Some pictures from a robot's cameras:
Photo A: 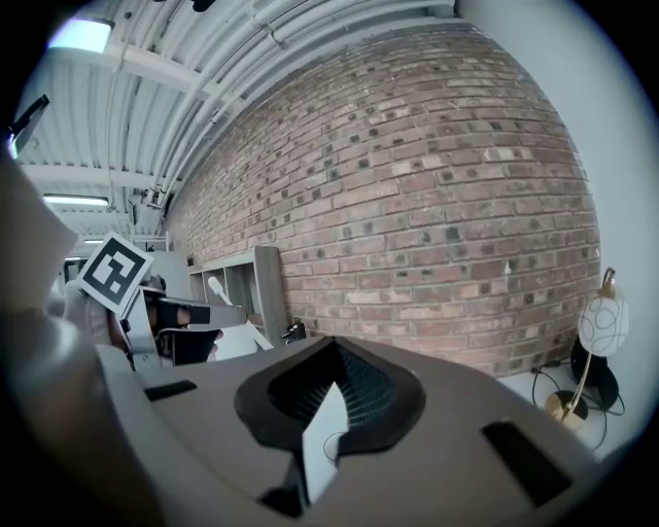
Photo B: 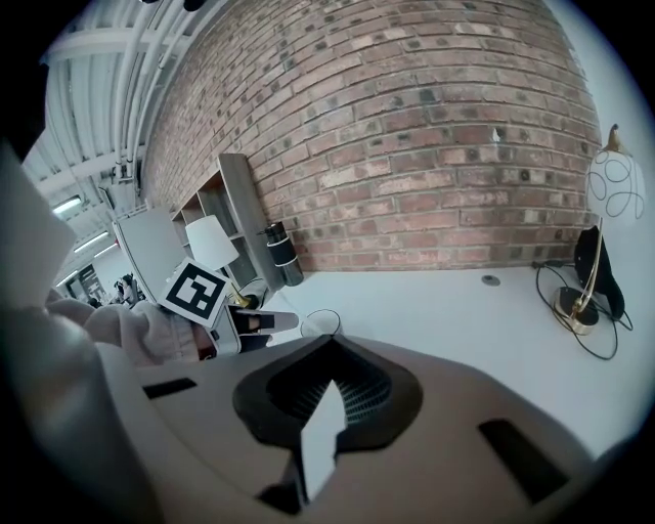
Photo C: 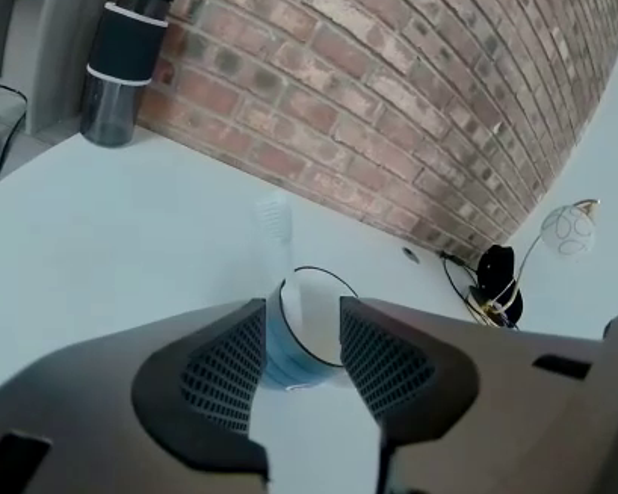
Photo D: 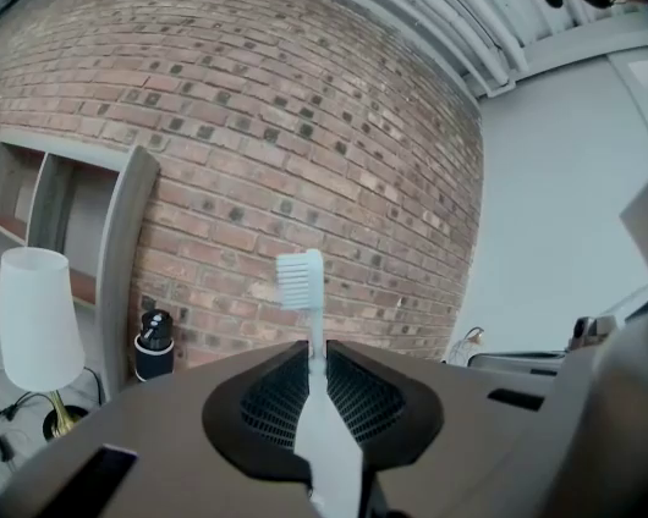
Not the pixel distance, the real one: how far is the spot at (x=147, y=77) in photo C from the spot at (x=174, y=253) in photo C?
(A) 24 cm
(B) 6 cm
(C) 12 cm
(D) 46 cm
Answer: (A) 24 cm
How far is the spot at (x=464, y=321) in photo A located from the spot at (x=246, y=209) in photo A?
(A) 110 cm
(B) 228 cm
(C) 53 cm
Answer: (A) 110 cm
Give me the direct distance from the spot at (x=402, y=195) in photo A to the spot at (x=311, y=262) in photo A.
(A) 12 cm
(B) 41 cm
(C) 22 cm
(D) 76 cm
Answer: (B) 41 cm
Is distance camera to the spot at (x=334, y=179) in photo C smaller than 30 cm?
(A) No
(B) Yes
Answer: (A) No
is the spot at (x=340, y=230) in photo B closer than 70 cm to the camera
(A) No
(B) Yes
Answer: (B) Yes
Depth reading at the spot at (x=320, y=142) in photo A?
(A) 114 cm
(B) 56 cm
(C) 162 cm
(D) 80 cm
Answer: (B) 56 cm
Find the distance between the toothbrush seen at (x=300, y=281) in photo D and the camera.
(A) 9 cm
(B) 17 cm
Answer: (A) 9 cm
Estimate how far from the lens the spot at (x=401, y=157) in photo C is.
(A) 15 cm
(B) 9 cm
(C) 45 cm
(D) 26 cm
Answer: (C) 45 cm
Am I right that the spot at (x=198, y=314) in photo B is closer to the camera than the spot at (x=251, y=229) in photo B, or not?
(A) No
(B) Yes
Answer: (B) Yes
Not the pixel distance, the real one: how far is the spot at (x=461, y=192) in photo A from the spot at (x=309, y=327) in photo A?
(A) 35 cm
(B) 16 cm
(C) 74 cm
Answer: (C) 74 cm
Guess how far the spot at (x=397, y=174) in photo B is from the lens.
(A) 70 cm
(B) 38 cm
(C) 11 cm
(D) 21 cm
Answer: (B) 38 cm
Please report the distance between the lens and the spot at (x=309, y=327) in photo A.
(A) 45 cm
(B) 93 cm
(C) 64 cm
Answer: (C) 64 cm
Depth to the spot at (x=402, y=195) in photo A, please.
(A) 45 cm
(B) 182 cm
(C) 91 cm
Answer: (A) 45 cm
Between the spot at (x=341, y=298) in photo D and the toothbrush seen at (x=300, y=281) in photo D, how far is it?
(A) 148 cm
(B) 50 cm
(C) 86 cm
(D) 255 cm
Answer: (B) 50 cm
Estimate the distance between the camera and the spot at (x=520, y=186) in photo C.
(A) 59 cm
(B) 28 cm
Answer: (A) 59 cm
